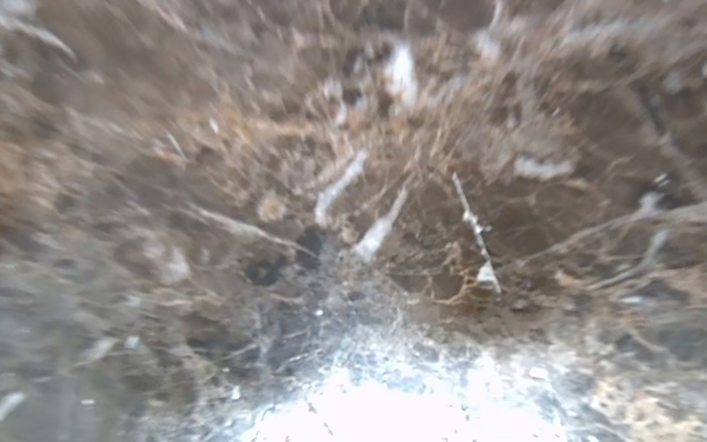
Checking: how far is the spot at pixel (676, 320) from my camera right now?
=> Depth: 11.8cm.
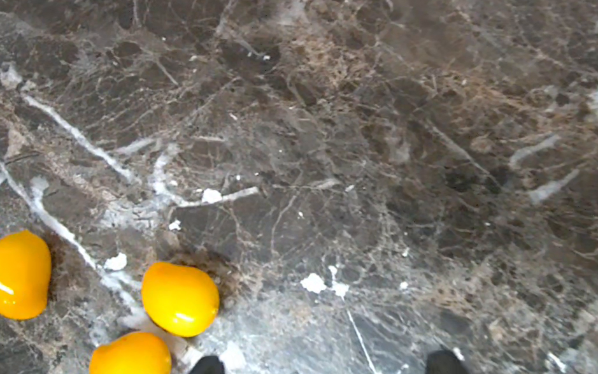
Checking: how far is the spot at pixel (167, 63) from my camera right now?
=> Depth: 22.6cm.
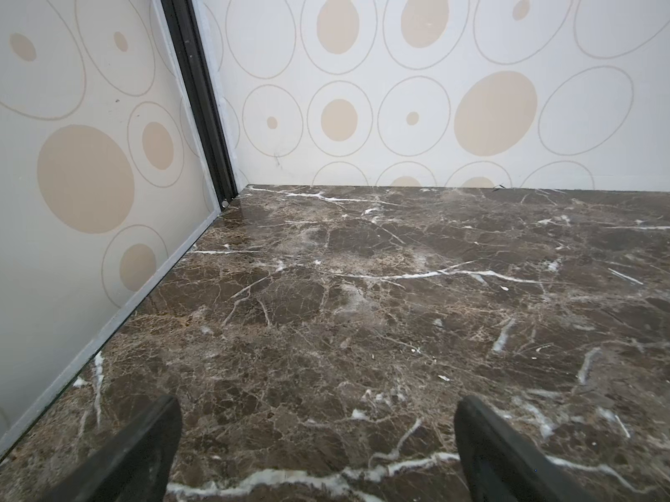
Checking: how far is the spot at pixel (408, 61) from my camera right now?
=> Depth: 39.7cm.
